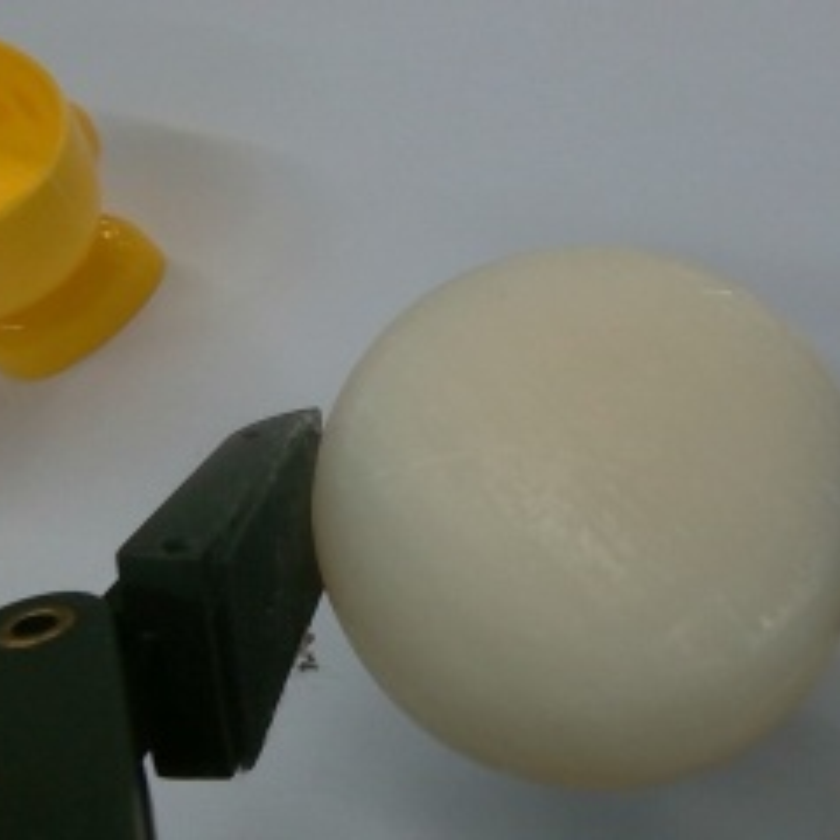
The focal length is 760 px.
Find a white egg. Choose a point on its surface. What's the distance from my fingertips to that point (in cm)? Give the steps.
Where the fingertips would meet: pixel (580, 463), depth ≈ 11.2 cm
White egg: pixel (589, 474), depth ≈ 8.0 cm
Forward = object depth − fingertip depth = 8.0 − 11.2 = -3.2 cm
Right of the fingertips ≈ -0.2 cm
Down from the fingertips ≈ -0.1 cm
Straight-line distance = √(forward² + right² + down²) = √((-3.2)² + (-0.2)² + (-0.1)²) = 3.2 cm
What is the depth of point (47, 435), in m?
0.187
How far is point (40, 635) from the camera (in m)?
0.065
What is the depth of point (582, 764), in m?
0.075
